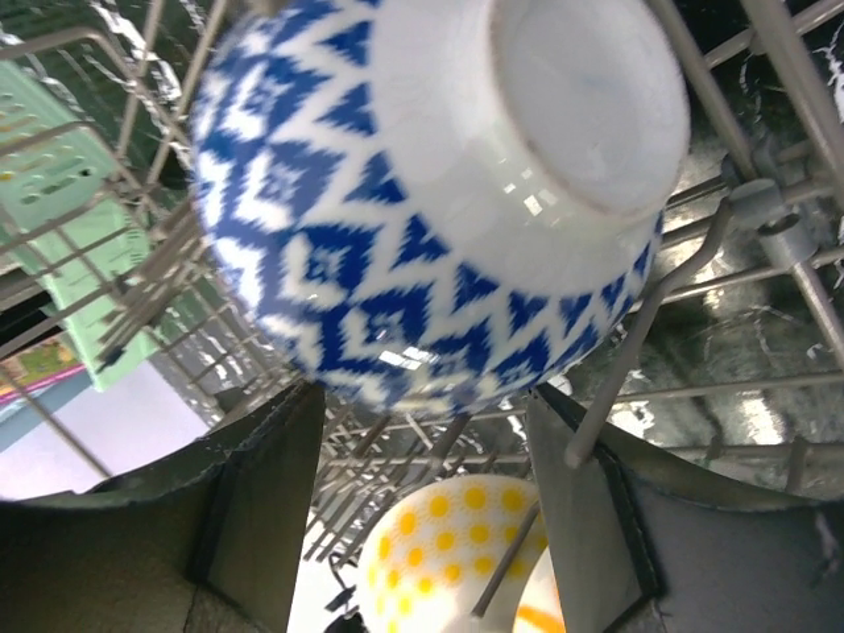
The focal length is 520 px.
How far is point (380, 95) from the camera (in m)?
0.080
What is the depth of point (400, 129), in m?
0.080
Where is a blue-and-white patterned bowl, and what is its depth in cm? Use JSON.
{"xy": [435, 178], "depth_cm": 8.1}
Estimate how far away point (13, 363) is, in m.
0.536
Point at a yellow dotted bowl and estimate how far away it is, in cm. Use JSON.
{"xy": [431, 554], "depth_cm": 20.6}
